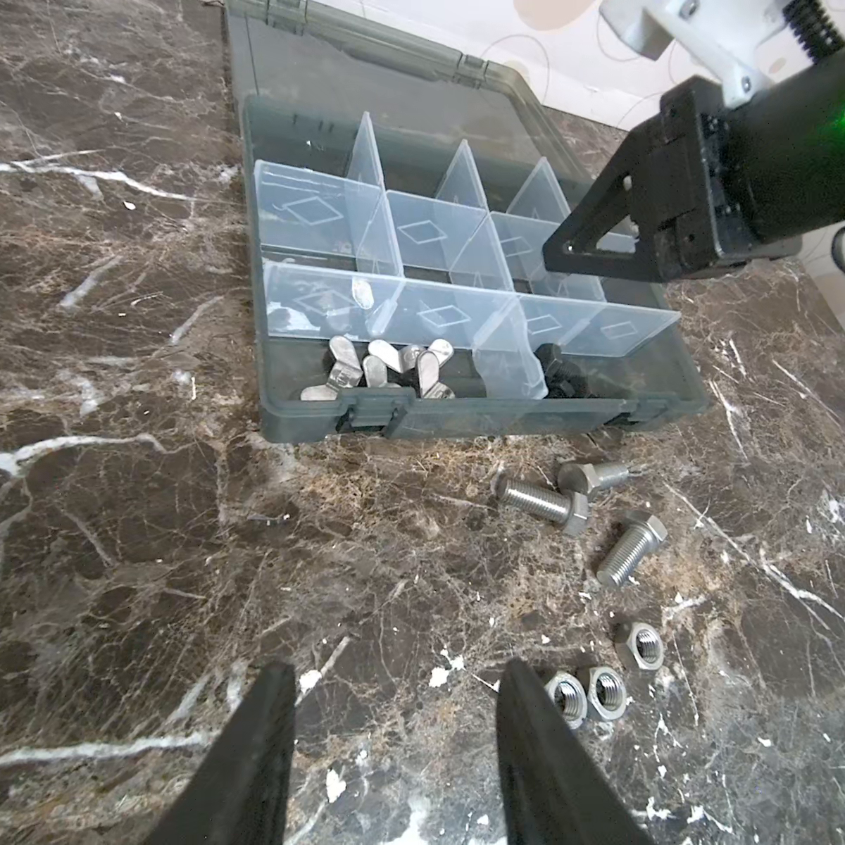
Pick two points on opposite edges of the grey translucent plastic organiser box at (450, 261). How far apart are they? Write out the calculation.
Real size ≈ 28.9 cm
Edges: (257, 212), (676, 318)
Apparent size = √((676 - 257)² + (318 - 212)²) = 432 px
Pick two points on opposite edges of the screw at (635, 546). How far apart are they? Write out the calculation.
Real size ≈ 4.8 cm
Edges: (615, 586), (651, 515)
Apparent size = √((651 - 615)² + (586 - 515)²) = 80 px
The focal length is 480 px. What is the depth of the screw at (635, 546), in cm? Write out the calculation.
Depth = focal length × real size / apparent size = 480 × 4.8 / 80 = 28.8 cm
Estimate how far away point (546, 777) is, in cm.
6.7
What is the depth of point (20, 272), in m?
0.24
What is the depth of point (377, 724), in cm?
21.4
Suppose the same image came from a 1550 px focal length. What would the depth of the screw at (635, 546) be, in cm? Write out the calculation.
Depth = focal length × real size / apparent size = 1550 × 4.8 / 80 = 93.0 cm
